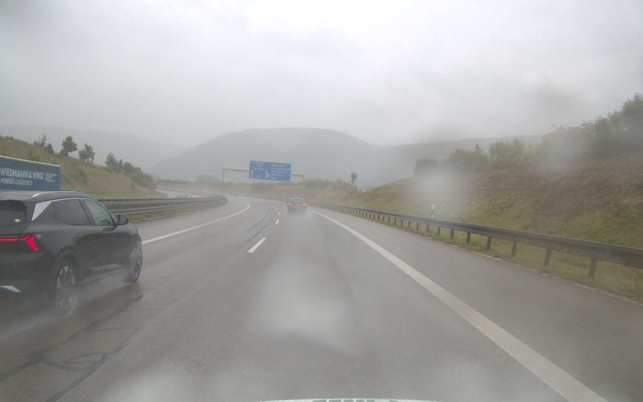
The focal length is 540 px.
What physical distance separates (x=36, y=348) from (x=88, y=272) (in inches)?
70.6

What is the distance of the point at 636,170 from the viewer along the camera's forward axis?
20.6 m

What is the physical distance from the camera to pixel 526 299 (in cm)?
817

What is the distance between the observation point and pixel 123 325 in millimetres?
6434

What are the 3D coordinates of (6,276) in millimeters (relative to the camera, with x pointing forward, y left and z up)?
(5506, 3172, -724)

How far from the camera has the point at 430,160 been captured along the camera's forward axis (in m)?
59.5

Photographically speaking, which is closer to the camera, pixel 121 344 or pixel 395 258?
pixel 121 344

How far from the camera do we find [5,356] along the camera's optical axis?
5.23m

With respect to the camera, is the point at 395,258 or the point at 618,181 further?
the point at 618,181

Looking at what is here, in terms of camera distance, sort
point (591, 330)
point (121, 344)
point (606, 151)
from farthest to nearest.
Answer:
point (606, 151)
point (591, 330)
point (121, 344)

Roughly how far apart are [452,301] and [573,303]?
174 centimetres

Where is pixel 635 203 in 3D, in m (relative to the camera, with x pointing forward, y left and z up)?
(17.39, -10.12, -0.07)

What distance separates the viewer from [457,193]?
39258 millimetres

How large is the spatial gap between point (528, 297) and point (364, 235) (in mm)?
14021

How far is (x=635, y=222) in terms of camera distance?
16106 millimetres

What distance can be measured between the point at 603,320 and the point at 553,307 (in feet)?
3.18

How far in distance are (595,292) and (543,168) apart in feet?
77.5

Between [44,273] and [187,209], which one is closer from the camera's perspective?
[44,273]

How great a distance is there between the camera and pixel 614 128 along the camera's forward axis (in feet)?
86.4

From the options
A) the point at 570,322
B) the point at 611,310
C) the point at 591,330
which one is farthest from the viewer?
the point at 611,310

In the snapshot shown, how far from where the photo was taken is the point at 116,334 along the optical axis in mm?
6078

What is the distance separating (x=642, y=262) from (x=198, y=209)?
53.1 meters

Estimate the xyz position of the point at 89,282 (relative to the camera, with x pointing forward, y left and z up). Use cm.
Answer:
(734, 311, -105)
